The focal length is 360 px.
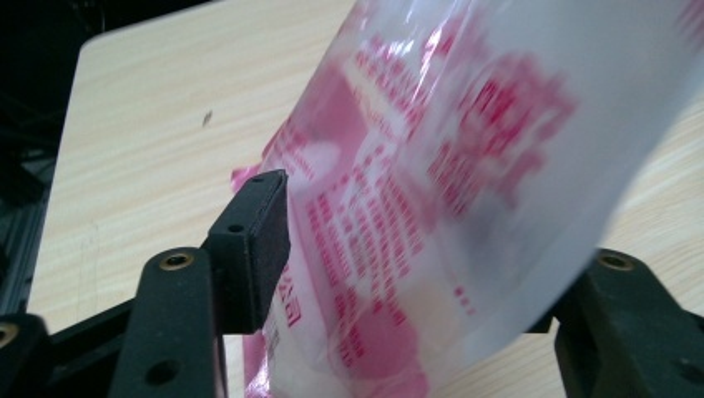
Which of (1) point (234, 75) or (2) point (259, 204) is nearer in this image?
(2) point (259, 204)

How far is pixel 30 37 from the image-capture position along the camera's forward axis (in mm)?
1060

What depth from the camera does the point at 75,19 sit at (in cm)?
122.2

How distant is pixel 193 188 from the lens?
0.223 meters

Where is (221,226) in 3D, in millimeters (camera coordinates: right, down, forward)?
(-29, 6, 81)

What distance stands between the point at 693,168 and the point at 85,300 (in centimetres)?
32.3

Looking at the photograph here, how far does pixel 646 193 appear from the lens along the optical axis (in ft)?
0.600

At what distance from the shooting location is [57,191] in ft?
0.777

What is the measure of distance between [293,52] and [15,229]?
1.136m

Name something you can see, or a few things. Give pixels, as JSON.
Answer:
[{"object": "packet", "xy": [464, 166]}]

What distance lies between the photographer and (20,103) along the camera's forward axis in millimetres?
1034

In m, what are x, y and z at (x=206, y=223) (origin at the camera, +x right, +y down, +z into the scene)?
(-0.082, 0.013, 0.204)

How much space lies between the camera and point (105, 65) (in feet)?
1.116

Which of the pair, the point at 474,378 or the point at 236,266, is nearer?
the point at 236,266

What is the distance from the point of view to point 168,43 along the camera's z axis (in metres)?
0.353

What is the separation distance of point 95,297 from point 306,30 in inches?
10.75

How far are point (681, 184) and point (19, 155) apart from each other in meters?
1.456

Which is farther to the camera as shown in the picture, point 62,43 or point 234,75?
point 62,43
